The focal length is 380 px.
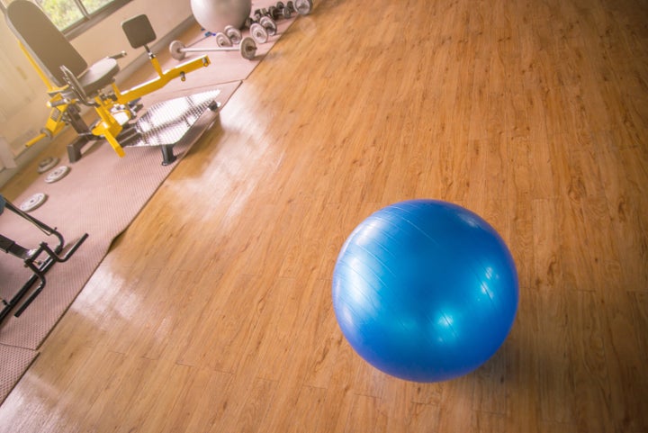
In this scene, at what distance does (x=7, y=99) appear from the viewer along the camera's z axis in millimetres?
3455

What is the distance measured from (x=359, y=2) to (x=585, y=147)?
133 inches

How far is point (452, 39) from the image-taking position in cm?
318

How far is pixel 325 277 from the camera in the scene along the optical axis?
1793 mm

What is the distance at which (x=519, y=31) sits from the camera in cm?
298

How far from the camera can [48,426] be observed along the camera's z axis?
1601 millimetres

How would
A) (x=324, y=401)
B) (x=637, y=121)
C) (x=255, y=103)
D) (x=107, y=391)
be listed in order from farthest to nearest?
(x=255, y=103) → (x=637, y=121) → (x=107, y=391) → (x=324, y=401)

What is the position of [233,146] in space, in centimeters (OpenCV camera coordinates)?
(-68, -52, 284)

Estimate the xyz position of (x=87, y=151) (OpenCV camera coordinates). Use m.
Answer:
(-2.12, -0.58, 3.41)

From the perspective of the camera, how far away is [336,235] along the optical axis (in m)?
1.96

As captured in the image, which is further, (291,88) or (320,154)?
(291,88)

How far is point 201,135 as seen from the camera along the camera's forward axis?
307cm

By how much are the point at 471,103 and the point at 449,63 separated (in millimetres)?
606

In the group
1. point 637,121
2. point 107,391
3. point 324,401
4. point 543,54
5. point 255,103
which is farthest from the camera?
point 255,103

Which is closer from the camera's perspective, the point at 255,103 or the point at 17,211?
the point at 17,211

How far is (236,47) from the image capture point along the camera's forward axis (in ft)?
14.0

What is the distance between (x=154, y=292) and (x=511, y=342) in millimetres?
1693

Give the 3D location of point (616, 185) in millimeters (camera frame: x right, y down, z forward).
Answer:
(1338, -140, 1740)

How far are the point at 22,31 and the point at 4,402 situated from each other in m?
2.55

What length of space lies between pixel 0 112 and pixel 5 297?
6.87 ft

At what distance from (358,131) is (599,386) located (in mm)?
1857

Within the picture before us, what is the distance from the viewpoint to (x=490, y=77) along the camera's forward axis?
2.63 metres
